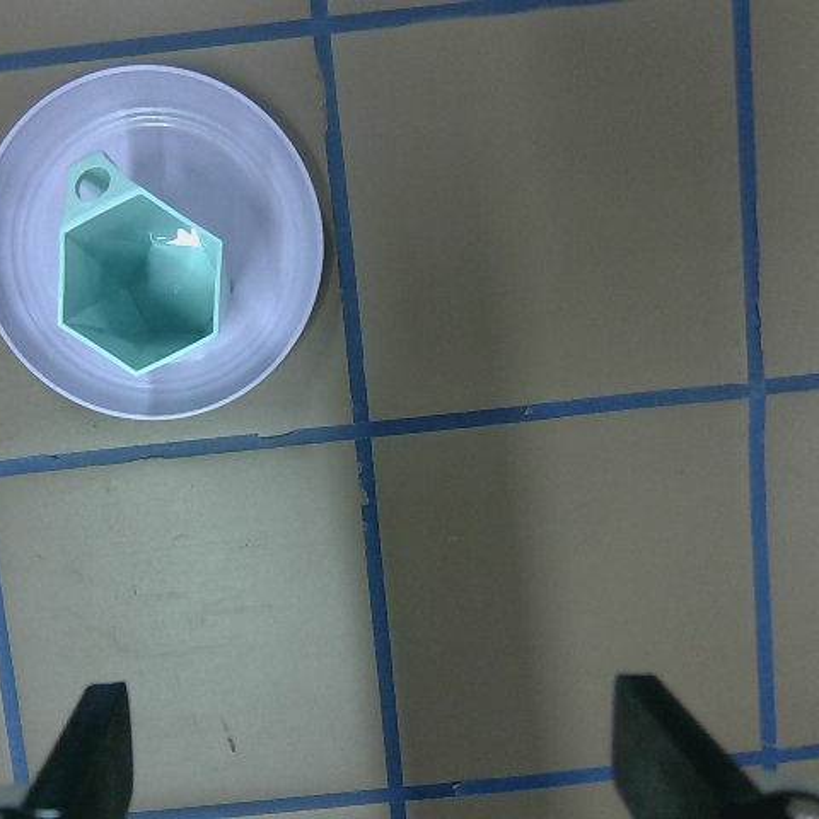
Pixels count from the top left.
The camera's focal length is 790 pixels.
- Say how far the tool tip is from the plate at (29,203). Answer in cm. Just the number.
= 39.6
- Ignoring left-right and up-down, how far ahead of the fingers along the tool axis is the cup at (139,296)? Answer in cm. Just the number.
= 32.7
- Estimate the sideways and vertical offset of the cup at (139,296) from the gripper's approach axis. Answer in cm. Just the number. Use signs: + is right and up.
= -11.5, 9.1
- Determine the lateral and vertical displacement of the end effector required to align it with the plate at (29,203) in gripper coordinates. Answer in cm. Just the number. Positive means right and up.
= -17.7, 14.5
